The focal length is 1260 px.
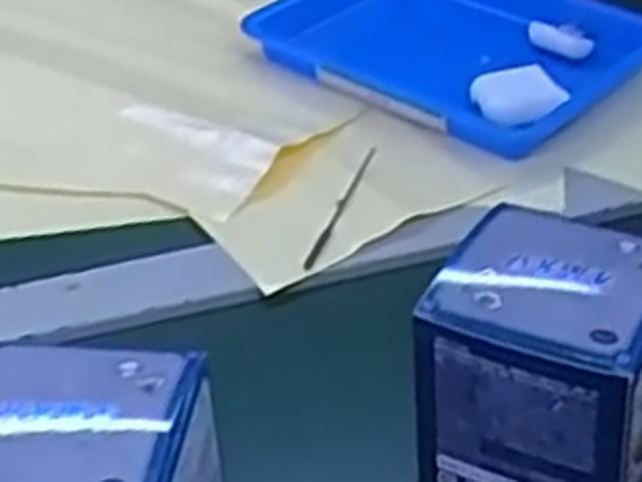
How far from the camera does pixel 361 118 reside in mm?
708

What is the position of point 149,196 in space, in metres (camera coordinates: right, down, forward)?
(-0.092, -0.024, 0.678)

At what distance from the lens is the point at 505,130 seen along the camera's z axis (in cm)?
67.7

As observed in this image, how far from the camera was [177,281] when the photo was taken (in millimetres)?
614

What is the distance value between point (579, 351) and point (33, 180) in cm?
37.9

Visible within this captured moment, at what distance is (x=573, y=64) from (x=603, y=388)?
0.38 m

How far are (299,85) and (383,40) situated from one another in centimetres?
6.4

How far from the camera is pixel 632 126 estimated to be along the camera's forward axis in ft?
2.25

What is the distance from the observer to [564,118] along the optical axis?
687mm

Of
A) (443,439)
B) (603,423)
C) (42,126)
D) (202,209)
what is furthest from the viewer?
(42,126)

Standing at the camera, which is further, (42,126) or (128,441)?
(42,126)

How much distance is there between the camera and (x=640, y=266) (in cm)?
45.0

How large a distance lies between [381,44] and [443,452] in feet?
1.15

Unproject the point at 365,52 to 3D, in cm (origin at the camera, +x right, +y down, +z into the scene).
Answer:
(2.7, -11.4, 75.8)

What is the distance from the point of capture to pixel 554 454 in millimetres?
449

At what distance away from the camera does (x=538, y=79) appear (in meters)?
0.71

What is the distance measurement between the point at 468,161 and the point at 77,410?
1.048ft

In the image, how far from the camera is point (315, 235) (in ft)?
2.07

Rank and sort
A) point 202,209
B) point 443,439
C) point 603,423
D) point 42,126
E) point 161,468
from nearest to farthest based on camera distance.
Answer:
point 161,468 < point 603,423 < point 443,439 < point 202,209 < point 42,126

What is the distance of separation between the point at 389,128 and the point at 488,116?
0.180 ft

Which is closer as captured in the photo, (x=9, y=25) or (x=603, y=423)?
(x=603, y=423)

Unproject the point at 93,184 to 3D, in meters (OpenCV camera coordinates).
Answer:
(-0.125, -0.031, 0.694)

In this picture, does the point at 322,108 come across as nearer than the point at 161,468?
No
